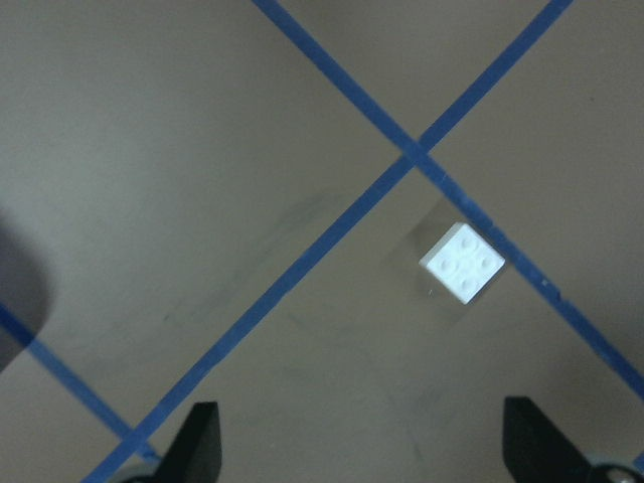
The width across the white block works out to 0.034 metres.
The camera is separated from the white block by 0.261 metres.
